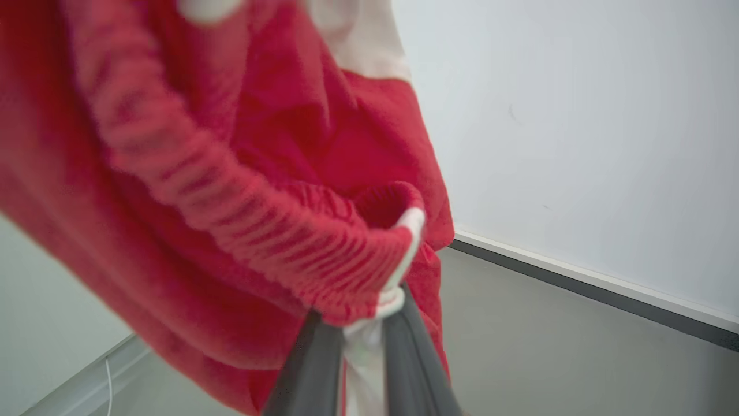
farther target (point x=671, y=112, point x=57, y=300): Point x=57, y=300
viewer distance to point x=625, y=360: 17.8 inches
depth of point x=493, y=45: 17.6 inches
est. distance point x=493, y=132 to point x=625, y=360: 18.3 inches
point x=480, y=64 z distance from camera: 18.9 inches
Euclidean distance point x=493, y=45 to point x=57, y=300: 31.5 inches
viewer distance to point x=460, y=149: 24.3 inches
